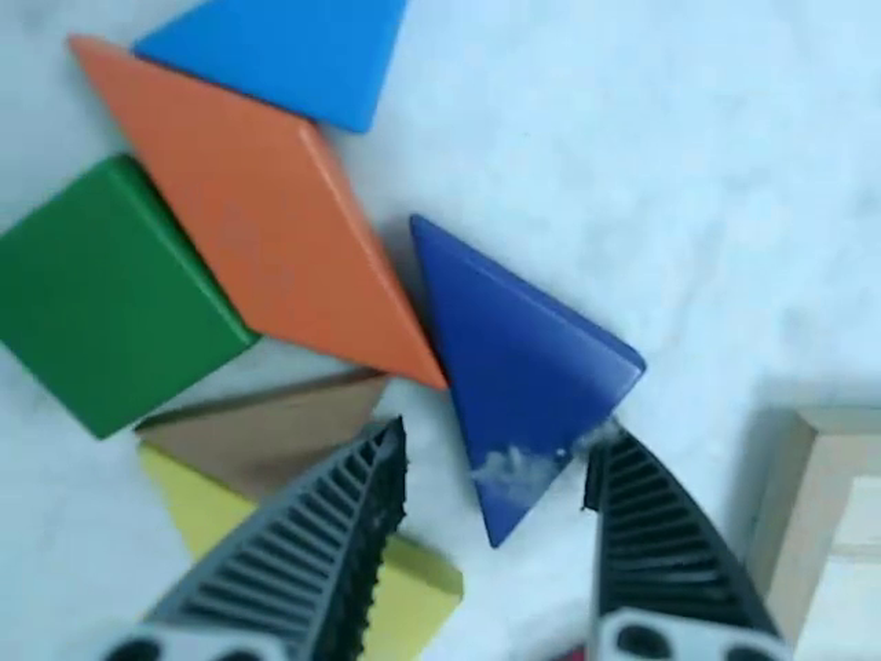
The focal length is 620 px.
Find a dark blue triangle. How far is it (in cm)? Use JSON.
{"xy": [516, 365], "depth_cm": 10.2}
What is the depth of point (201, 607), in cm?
7.8
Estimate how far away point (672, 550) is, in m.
0.087
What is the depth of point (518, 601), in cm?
13.4
